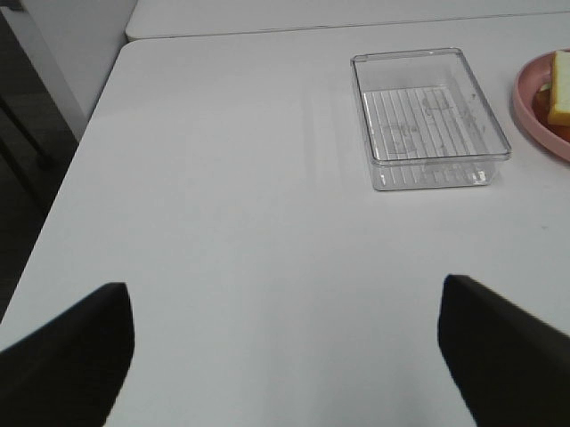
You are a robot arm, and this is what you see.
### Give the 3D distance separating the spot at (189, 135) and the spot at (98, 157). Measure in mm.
109 millimetres.

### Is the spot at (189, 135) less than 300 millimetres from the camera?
No.

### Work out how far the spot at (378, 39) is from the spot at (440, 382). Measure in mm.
491 millimetres.

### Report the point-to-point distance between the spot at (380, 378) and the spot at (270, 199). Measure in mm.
205 millimetres.

